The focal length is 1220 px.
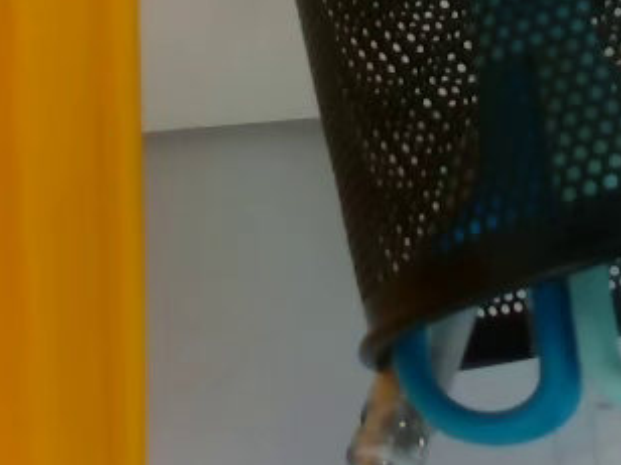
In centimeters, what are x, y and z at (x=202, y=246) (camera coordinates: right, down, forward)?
(-3.2, 0.4, 36.6)

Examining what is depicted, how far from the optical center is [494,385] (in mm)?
378

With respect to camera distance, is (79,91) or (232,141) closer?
(79,91)

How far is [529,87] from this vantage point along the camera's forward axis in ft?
0.486

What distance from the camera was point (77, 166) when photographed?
15.0cm

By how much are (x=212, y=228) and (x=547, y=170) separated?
231 mm

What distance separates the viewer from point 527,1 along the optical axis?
151 millimetres

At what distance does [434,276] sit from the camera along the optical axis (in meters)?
0.150

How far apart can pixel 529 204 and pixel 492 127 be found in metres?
0.011

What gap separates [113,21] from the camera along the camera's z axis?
150 mm

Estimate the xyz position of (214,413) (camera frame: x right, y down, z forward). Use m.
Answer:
(-0.027, 0.051, 0.353)

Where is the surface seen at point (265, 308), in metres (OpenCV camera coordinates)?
(-0.013, 0.023, 0.366)

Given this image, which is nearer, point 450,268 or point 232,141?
point 450,268

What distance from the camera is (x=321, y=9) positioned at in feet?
0.572

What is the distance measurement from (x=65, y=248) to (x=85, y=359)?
0.013 metres

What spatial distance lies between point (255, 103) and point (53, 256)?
8.31 inches

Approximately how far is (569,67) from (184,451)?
22.5 cm

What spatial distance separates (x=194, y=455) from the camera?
34.7 cm

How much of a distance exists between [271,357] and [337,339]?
2.1 cm

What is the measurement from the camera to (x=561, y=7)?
0.491ft
